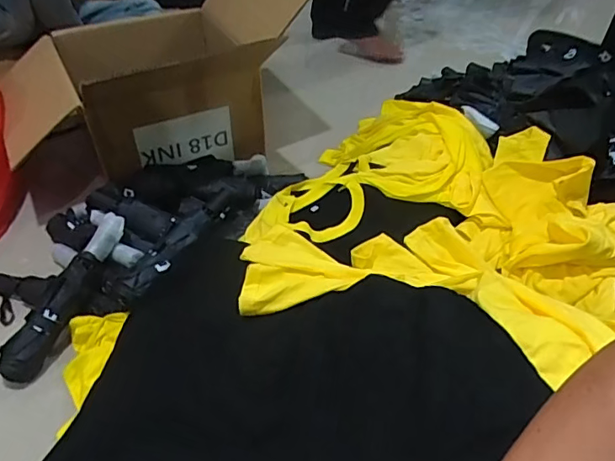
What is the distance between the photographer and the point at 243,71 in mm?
925

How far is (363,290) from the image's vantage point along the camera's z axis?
0.606 metres

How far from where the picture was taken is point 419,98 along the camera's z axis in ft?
3.639

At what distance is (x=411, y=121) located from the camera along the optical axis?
1022 mm

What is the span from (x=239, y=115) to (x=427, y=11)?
110.1 centimetres

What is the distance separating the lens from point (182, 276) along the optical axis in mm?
814

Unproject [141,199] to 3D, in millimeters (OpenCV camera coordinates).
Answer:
(-312, -58, 932)

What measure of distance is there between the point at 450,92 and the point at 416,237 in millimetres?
413

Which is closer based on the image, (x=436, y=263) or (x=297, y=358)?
(x=297, y=358)

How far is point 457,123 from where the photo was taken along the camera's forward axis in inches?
38.59

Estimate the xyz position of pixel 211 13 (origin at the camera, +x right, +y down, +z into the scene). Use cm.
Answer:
(-21.4, -48.4, 110.4)

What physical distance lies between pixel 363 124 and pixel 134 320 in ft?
2.407

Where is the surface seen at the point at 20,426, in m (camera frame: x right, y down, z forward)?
(-0.436, 0.299, 0.754)

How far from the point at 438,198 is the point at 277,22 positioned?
0.489 m

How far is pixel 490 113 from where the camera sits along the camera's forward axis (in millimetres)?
1016

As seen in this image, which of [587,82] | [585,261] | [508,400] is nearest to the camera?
[508,400]

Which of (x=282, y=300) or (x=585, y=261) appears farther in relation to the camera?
(x=585, y=261)

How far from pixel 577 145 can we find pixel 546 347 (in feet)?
2.036

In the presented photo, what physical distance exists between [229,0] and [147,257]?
0.570 metres

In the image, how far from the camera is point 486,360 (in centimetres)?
45.4

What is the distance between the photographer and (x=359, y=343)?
542 mm

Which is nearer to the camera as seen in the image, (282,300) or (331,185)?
(282,300)

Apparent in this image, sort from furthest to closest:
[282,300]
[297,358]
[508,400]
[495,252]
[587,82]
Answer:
1. [587,82]
2. [495,252]
3. [282,300]
4. [297,358]
5. [508,400]
